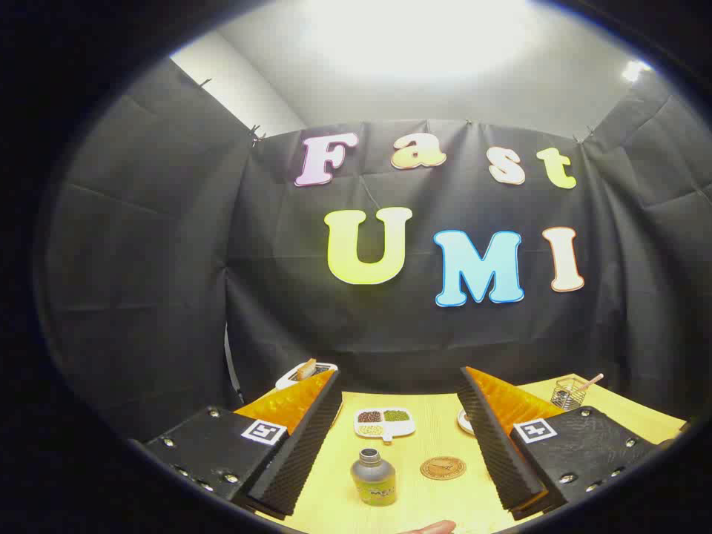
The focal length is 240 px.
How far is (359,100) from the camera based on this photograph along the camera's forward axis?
159.9 centimetres

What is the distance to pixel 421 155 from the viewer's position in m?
0.87

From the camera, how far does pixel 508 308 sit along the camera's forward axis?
70.3cm

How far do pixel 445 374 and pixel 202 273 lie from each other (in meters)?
0.98

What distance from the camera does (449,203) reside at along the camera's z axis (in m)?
0.81

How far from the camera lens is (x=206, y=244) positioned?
837mm

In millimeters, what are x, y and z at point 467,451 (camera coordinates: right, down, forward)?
(197, 425, 308)

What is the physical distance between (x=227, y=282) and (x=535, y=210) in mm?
1290

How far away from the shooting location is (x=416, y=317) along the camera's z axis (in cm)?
75.5

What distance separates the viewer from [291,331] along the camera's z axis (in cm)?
82.9

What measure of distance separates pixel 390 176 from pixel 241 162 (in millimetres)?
752

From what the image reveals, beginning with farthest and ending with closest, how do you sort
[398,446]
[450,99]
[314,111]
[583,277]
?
[314,111]
[450,99]
[583,277]
[398,446]

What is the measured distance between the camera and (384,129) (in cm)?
93.5

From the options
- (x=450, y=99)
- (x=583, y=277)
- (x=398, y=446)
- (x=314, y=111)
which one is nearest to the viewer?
(x=398, y=446)

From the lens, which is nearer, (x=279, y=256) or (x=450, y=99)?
(x=279, y=256)

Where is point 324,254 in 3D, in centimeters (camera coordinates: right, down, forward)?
(-11.2, -5.2, 85.4)

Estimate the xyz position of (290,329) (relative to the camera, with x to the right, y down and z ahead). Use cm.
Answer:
(-24.4, 25.2, 83.1)

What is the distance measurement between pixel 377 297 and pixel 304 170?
26.64 inches

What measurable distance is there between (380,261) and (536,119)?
1863 mm

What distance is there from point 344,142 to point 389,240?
1.916 feet

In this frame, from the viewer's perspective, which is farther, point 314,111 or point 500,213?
point 314,111

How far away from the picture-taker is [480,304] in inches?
28.47

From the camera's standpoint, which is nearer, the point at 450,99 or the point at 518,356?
the point at 518,356
